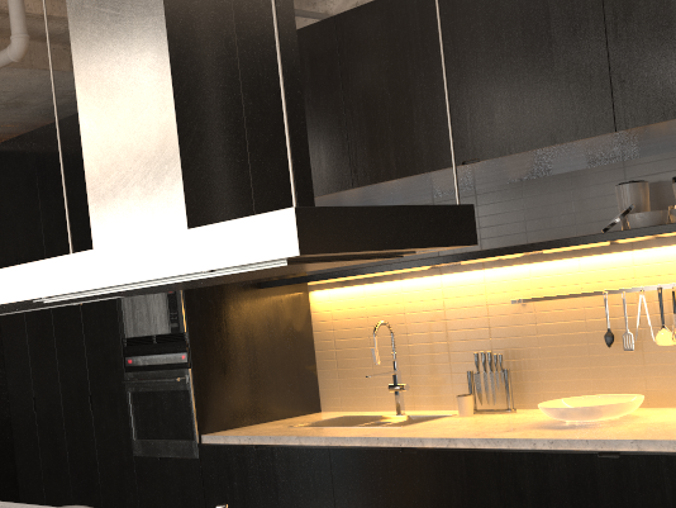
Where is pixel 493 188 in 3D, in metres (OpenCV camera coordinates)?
(0.84, -0.35, 6.17)

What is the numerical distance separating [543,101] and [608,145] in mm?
383

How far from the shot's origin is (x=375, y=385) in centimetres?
684

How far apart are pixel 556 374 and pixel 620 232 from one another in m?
1.05

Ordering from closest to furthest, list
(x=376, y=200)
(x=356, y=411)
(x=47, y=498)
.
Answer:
(x=376, y=200) < (x=356, y=411) < (x=47, y=498)

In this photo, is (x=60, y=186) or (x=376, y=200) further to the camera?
(x=60, y=186)

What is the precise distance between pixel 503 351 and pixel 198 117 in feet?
12.9

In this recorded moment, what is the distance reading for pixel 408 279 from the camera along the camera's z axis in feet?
21.7

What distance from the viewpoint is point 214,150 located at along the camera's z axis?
252cm

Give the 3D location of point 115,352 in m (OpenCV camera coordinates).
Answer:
(-1.40, 0.62, 7.03)

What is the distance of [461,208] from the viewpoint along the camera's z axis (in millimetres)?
2447

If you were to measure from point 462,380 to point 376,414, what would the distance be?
0.60 meters

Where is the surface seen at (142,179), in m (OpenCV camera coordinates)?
(-0.44, -0.17, 2.55)

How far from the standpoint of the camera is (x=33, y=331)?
25.4ft

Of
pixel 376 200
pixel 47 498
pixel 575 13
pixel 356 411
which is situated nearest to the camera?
pixel 575 13

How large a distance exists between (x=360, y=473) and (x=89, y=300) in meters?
2.45

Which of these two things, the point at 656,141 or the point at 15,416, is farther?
the point at 15,416

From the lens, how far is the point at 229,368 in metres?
6.70

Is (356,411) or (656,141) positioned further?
(356,411)

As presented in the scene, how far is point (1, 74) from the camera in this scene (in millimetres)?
6555

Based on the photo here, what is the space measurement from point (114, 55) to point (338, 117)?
3.00m

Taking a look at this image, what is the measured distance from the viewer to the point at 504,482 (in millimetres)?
4923

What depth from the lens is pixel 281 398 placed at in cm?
696
